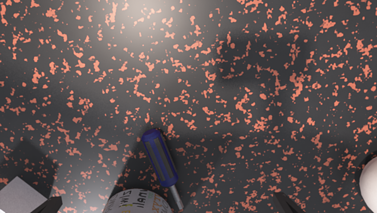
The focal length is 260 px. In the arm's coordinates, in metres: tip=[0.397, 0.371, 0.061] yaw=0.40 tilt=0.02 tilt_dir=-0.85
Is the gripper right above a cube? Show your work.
Cube: pixel (19, 197)
Spot straight below the gripper: (177, 108)
Offset right in the picture ≈ -0.153 m
Offset up in the picture ≈ -0.082 m
Picture right, in the arm's axes = (cos(yaw), sin(yaw)) = (cos(0.40), sin(0.40)) = (0.921, 0.389)
Picture up, in the arm's axes = (-sin(yaw), cos(yaw)) = (-0.389, 0.921)
Move = offset right × picture right + offset up × picture up = -0.153 × (0.921, 0.389) + (-0.082) × (-0.389, 0.921) = (-0.109, -0.135) m
New position = tip + move = (0.397, 0.371) + (-0.109, -0.135) = (0.288, 0.236) m
Length of the move = √((-0.109)² + (-0.135)²) = 0.174 m
Lined up (within 0.02 m)? 0.174 ≥ 0.02, so no
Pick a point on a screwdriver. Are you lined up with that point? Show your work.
Screwdriver: pixel (161, 161)
Spot straight below the gripper: (177, 108)
Offset right in the picture ≈ -0.015 m
Offset up in the picture ≈ -0.046 m
Picture right, in the arm's axes = (cos(yaw), sin(yaw)) = (cos(0.40), sin(0.40)) = (0.921, 0.389)
Picture up, in the arm's axes = (-sin(yaw), cos(yaw)) = (-0.389, 0.921)
Move = offset right × picture right + offset up × picture up = -0.015 × (0.921, 0.389) + (-0.046) × (-0.389, 0.921) = (0.004, -0.048) m
New position = tip + move = (0.397, 0.371) + (0.004, -0.048) = (0.401, 0.323) m
Length of the move = √(0.004² + (-0.048)²) = 0.048 m
Lined up (within 0.02 m)? 0.048 ≥ 0.02, so no
